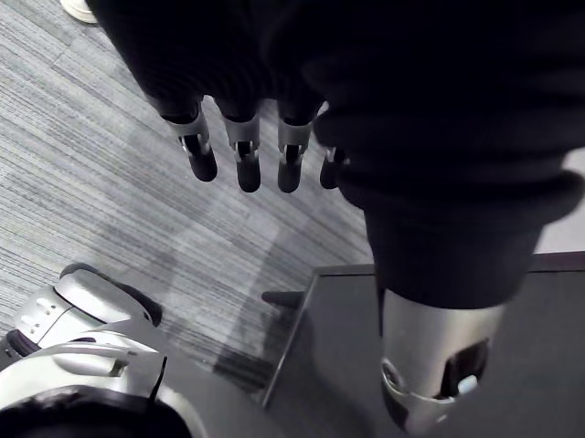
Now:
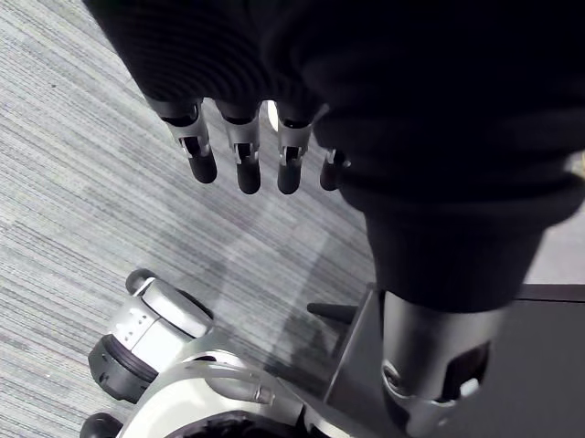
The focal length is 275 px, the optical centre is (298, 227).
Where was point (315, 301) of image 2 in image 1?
[270, 290]
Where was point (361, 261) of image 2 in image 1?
[314, 249]
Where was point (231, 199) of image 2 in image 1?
[178, 187]
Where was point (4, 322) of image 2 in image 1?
out of view
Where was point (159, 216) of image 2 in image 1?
[96, 205]
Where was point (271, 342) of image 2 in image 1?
[226, 333]
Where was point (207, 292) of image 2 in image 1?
[154, 285]
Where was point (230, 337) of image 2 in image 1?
[181, 330]
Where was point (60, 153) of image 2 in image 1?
out of view
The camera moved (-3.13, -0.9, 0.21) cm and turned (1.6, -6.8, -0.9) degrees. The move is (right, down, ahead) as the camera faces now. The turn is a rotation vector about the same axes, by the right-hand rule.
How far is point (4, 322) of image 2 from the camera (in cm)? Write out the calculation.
Match in image 1: out of view, so can't triangulate
Estimated depth ≈ 45.3 cm
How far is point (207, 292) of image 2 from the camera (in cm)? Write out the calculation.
Match in image 1: (154, 285)
Lens distortion: small
Without the rotation = (154, 285) rotated by (-1.6, 6.8, 0.9) degrees = (192, 288)
Disparity in x = 192 - 207 = -15 px
Pixels from centre = 192 - 298 = -106 px
Depth = (focal length * move right - pixels from centre * move ahead) / disparity = (275 * (-3.13) - (-106) * 0.21) / (-15) = (-860.75 - (-22.26)) / (-15) = -838.49 / (-15) = 55.9 cm
